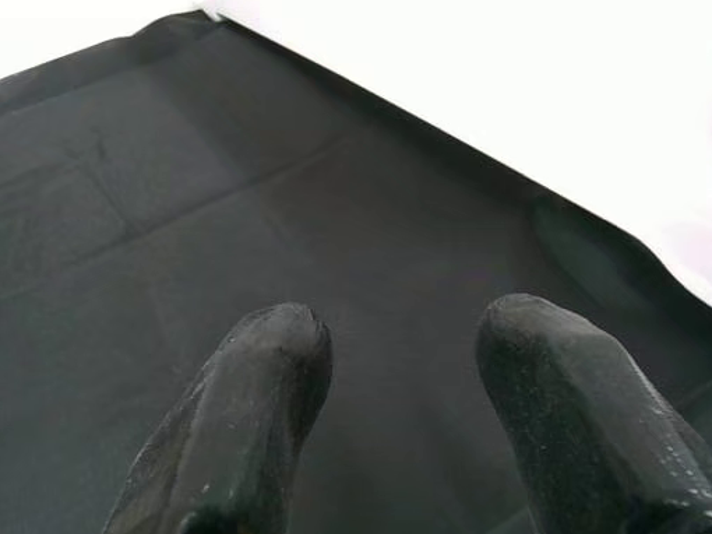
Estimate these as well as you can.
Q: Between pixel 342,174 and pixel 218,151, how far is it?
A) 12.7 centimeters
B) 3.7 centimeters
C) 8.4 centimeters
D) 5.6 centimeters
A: C) 8.4 centimeters
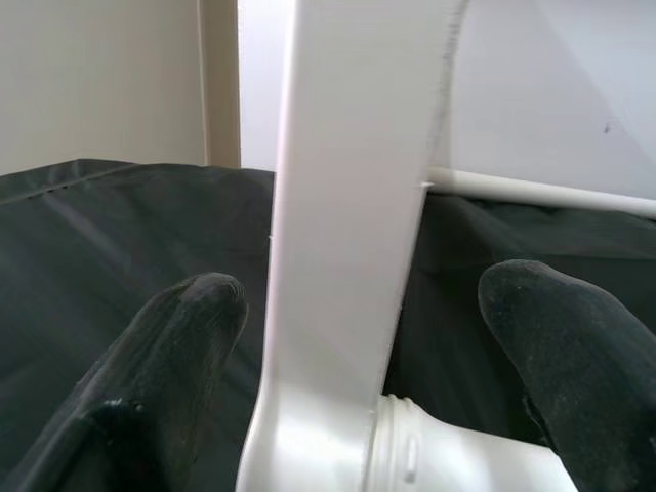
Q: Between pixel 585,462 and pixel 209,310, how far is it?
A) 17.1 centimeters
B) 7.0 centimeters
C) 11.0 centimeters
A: B) 7.0 centimeters
